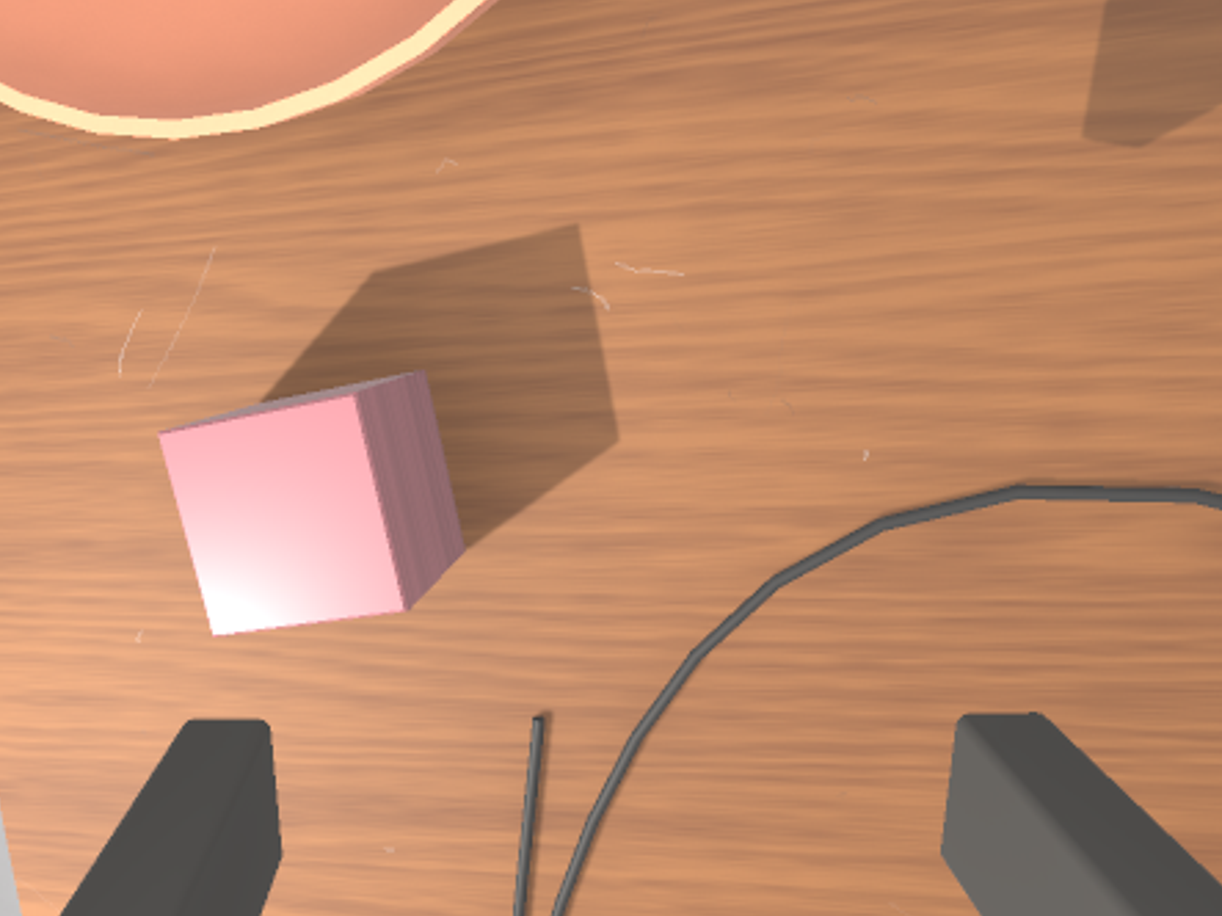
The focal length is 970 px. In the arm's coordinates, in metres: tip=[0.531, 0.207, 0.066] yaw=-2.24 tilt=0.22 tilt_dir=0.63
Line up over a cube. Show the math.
Cube: pixel (315, 506)
Where the gripper would land: (668, 538)
Offset right in the image ≈ -0.066 m
Offset up in the image ≈ 0.016 m
Image right, in the arm's axes = (cos(yaw), sin(yaw)) = (cos(-2.24), sin(-2.24)) = (-0.620, -0.784)
Image up, in the arm's axes = (-sin(yaw), cos(yaw)) = (0.784, -0.620)
Move = offset right * image right + offset up * image up = -0.066 * (-0.620, -0.784) + 0.016 * (0.784, -0.620) = (0.053, 0.042) m
New position = tip + move = (0.531, 0.207) + (0.053, 0.042) = (0.584, 0.249) m
Distance to move = sqrt(0.053^2 + 0.042^2) = 0.068 m
Already lined up (within 0.02 m)? 0.068 >= 0.02, so no
